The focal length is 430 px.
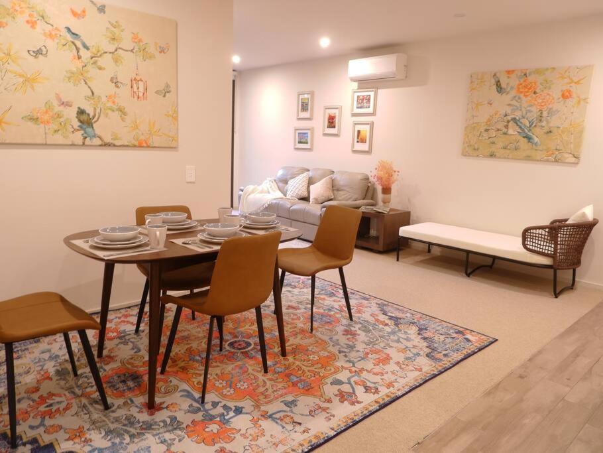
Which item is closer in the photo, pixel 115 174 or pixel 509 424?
pixel 509 424

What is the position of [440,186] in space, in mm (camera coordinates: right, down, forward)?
(1742, -499, 5375)

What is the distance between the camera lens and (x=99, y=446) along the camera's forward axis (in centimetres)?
181

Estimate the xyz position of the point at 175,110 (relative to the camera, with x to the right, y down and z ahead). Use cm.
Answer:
(-98, -91, 336)

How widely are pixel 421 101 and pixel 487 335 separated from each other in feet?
11.0

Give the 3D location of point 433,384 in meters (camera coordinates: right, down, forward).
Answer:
(0.75, 0.90, 2.44)

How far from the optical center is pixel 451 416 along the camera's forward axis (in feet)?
7.03

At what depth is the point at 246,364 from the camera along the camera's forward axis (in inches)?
100

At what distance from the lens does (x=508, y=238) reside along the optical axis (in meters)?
4.57

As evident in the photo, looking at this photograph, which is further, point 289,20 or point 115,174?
point 289,20

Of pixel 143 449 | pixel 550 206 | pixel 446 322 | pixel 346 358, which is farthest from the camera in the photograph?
pixel 550 206

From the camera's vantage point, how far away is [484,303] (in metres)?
3.80

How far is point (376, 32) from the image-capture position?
5.02 metres

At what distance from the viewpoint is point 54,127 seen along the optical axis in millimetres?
2807

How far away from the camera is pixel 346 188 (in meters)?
6.04

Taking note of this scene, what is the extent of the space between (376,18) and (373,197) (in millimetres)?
2398

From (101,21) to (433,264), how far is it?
4045mm

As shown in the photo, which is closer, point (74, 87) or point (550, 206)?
point (74, 87)

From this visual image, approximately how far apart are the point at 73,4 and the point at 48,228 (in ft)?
4.82

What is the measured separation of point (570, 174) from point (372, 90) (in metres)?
2.73

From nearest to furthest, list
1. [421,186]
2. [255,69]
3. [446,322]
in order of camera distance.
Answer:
1. [446,322]
2. [421,186]
3. [255,69]

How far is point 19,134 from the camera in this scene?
2.68 metres

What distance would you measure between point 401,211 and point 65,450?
14.8ft
